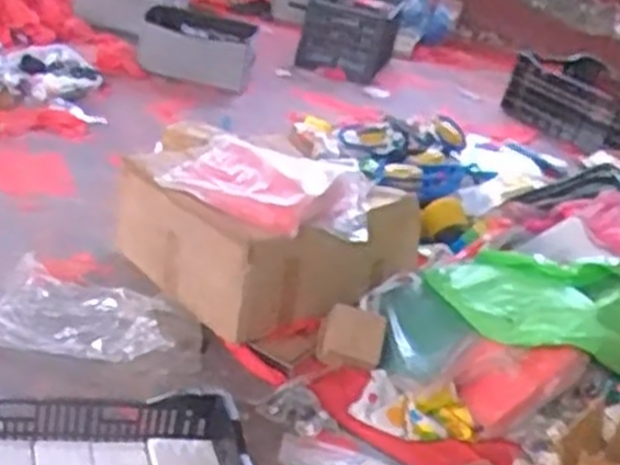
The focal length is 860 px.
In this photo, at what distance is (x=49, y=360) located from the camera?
59.84 inches

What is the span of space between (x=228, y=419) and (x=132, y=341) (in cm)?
48.4

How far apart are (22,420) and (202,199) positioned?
2.390 ft

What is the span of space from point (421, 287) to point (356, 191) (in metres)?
0.243

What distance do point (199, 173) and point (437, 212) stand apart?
812mm

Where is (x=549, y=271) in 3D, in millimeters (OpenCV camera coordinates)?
(460, 81, 1791)

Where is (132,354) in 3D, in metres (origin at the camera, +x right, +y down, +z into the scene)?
(-0.336, 0.231, 1.583)

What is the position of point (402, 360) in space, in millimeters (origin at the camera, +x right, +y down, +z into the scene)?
(178, 257, 1746)

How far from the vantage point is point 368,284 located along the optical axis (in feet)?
6.175

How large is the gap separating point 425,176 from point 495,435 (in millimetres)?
1107

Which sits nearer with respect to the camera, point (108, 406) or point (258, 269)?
point (108, 406)

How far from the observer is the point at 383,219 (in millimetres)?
1891

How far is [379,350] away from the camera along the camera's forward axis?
1.762m

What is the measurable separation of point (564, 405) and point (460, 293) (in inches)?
11.40

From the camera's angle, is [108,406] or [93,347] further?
[93,347]

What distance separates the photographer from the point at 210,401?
3.855ft

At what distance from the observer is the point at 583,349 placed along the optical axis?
1.638 meters

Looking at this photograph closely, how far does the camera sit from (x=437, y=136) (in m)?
2.826

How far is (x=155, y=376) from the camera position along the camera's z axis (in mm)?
1560

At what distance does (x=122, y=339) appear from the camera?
160.0 cm

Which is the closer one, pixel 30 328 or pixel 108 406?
pixel 108 406
